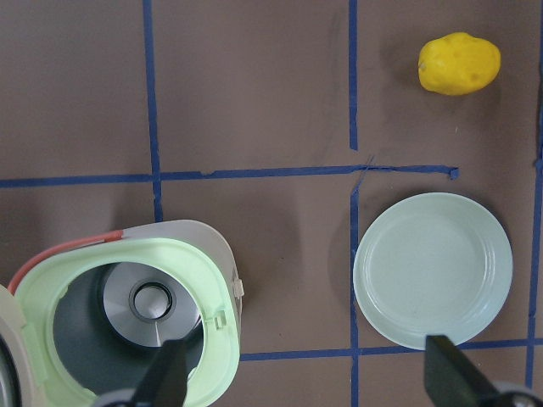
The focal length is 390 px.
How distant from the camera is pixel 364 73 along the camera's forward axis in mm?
475

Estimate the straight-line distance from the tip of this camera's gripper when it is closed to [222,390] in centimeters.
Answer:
22.0

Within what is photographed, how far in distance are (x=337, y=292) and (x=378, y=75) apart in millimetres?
276

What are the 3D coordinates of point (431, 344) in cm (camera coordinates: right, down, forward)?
(5.6, 5.2, 14.1)

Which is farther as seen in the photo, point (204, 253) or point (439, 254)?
point (439, 254)

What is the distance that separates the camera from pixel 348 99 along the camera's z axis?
1.569 feet

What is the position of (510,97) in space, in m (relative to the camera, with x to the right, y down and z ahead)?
(0.289, -0.128, 0.484)

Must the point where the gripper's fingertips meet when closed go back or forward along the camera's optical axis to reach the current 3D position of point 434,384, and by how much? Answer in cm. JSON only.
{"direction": "back", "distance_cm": 2.1}

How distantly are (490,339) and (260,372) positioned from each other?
30.8 cm

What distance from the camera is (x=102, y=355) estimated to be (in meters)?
0.416

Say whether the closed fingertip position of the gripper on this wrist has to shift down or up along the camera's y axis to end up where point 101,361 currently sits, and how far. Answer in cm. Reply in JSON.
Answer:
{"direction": "down", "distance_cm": 10.8}

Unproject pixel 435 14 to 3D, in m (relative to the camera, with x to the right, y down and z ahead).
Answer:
(0.191, -0.224, 0.469)

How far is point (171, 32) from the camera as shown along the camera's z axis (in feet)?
1.518

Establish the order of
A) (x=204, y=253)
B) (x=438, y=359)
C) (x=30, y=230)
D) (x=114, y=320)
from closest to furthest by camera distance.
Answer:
(x=438, y=359) < (x=204, y=253) < (x=114, y=320) < (x=30, y=230)

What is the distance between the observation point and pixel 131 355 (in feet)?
1.457

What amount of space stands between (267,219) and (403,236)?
0.561 feet

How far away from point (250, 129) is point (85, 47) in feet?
0.710

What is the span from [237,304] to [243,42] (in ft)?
0.992

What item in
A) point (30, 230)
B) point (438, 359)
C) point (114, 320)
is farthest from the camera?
point (30, 230)

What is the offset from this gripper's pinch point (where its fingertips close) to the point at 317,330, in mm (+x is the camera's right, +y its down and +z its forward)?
(43, 109, 351)

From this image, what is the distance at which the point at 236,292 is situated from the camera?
399mm

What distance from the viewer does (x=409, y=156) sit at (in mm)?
489

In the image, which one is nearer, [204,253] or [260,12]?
[204,253]

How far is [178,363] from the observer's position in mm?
136

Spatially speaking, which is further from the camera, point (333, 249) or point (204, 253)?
point (333, 249)

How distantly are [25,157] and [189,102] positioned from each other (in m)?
0.211

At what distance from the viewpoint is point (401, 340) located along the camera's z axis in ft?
1.615
